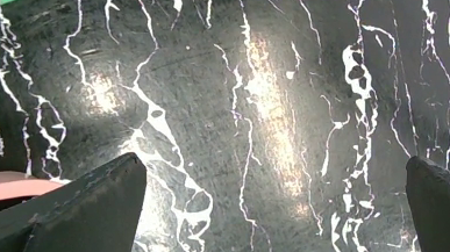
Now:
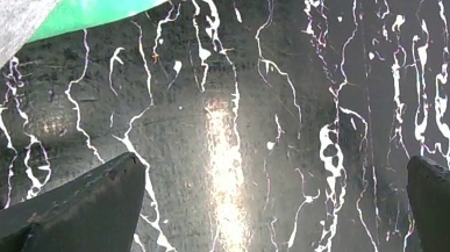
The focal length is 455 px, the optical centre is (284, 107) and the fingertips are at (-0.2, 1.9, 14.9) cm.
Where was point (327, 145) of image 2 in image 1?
[352, 67]
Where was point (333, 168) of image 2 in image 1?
[361, 91]
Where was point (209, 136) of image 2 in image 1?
[223, 73]
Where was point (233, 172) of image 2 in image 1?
[253, 107]
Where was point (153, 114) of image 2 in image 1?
[159, 58]
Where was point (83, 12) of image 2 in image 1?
out of view
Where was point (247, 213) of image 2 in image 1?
[273, 146]
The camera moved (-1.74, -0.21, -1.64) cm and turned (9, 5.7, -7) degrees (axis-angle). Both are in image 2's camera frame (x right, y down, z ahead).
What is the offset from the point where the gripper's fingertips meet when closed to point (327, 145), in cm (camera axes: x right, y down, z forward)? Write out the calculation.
Same point in image 1: (352, 67)
Lens distortion: small
With the camera's turn undone = (352, 67) rotated by (-9, -5.7, 7) degrees = (306, 144)
Parallax in x = 306 − 327 = -21 px
Pixels from centre = 306 − 284 = 22 px
Depth = (focal length × move right − pixels from centre × move ahead) / parallax = (455 × (-1.74) − 22 × (-1.64)) / (-21) = (-791.7 − (-36.08)) / (-21) = -755.62 / (-21) = 36.0 cm
Right of the camera = (x − centre x) × depth / focal length = (327 − 284) × 36.0 / 455 = 3.4 cm
Down from the camera = (y − centre y) × depth / focal length = (145 − 107) × 36.0 / 455 = 3.0 cm
Offset = (right, down, depth) − fingertips = (3.4, 3.0, 36.0) − (-0.2, 1.9, 14.9) = (3.6, 1.1, 21.1) cm
Would the fingertips close on that exact spot? no
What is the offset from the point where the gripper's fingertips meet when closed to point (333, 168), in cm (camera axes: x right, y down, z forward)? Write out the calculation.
Same point in image 1: (361, 91)
Lens distortion: small
With the camera's turn undone = (361, 91) rotated by (-9, -5.7, 7) degrees = (313, 169)
Parallax in x = 313 − 333 = -20 px
Pixels from centre = 313 − 284 = 29 px
Depth = (focal length × move right − pixels from centre × move ahead) / parallax = (455 × (-1.74) − 29 × (-1.64)) / (-20) = (-791.7 − (-47.56)) / (-20) = -744.14 / (-20) = 37.2 cm
Right of the camera = (x − centre x) × depth / focal length = (333 − 284) × 37.2 / 455 = 4.0 cm
Down from the camera = (y − centre y) × depth / focal length = (168 − 107) × 37.2 / 455 = 5.0 cm
Offset = (right, down, depth) − fingertips = (4.0, 5.0, 37.2) − (-0.2, 1.9, 14.9) = (4.2, 3.1, 22.3) cm
Would the fingertips close on that exact spot? no
